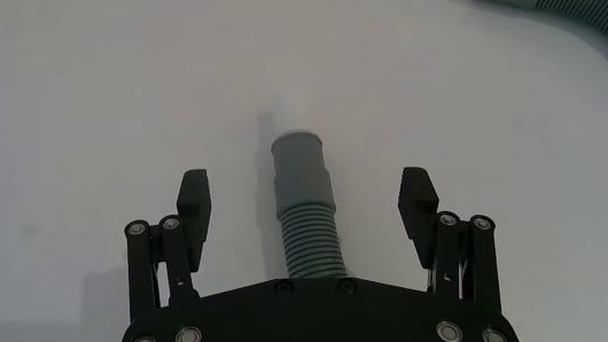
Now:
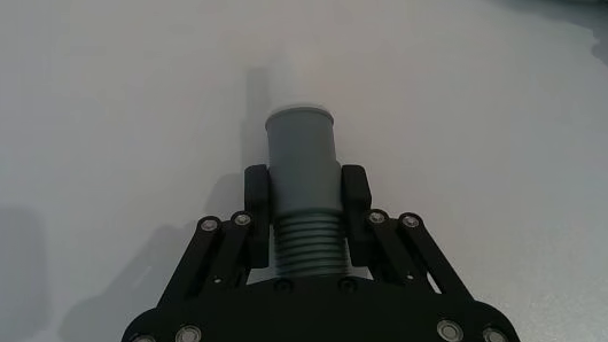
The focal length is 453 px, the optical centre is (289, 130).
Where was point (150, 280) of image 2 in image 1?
[196, 276]
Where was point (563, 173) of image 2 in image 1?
[521, 182]
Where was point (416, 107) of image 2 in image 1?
[396, 140]
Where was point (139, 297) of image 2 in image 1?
hidden
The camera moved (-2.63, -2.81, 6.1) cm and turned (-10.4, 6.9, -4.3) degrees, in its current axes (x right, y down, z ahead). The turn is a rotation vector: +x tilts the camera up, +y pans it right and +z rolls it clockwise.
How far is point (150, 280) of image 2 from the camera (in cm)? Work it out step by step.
Match in image 1: (196, 276)
Lens distortion: small
Without the rotation = (196, 276) rotated by (10.4, -6.9, 4.3) degrees = (135, 183)
Shift in y = 183 − 280 = -97 px
Pixels from centre = 183 − 130 = 53 px
Depth = (focal length × move down − pixels from centre × move ahead) ÷ shift = (453 × (-2.81) − 53 × 6.1) ÷ (-97) = (-1272.93 − 323.3) ÷ (-97) = -1596.23 ÷ (-97) = 16.5 cm
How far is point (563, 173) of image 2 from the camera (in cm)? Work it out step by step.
Match in image 1: (521, 182)
Lens distortion: small
Without the rotation = (521, 182) rotated by (10.4, -6.9, 4.3) degrees = (453, 113)
Shift in x = 453 − 563 = -110 px
Pixels from centre = 453 − 289 = 164 px
Depth = (focal length × move right − pixels from centre × move ahead) ÷ shift = (453 × (-2.63) − 164 × 6.1) ÷ (-110) = (-1191.39 − 1000.4) ÷ (-110) = -2191.79 ÷ (-110) = 19.9 cm
